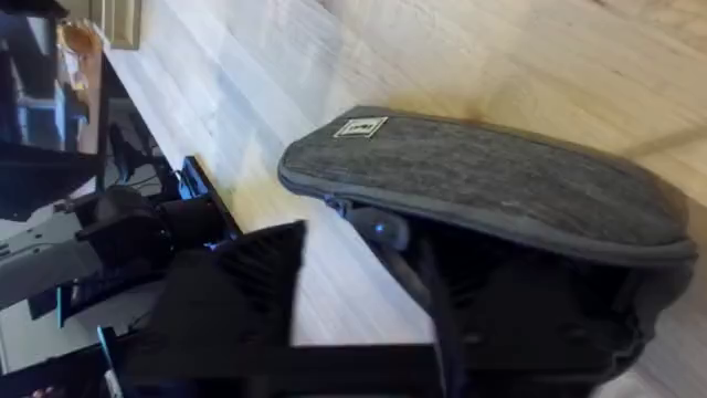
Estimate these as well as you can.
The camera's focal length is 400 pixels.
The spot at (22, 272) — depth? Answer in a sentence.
The spot at (22, 272) appears at a camera distance of 39.7 cm.
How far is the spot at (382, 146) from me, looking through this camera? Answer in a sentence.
The depth of the spot at (382, 146) is 23.0 cm.
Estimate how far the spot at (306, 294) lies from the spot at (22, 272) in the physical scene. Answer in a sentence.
Taking depth into account, the spot at (22, 272) and the spot at (306, 294) are 27.9 cm apart.
